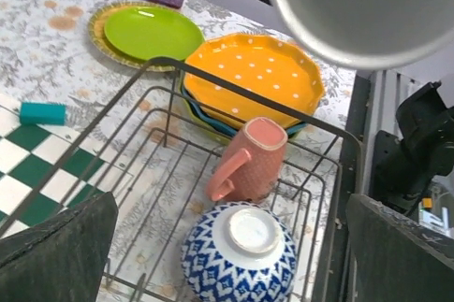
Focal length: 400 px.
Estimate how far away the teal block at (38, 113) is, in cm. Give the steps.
Real size: about 5.1 cm
Edges: (19, 113), (65, 114)
Size in pixels = sqrt((65 - 19)^2 + (114 - 113)^2) = 46 px
Distance = focal length * real size / size in pixels = 400 * 5.1 / 46 = 44.3 cm
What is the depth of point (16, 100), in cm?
49.3
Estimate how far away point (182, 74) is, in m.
0.56
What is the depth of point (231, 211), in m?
0.38
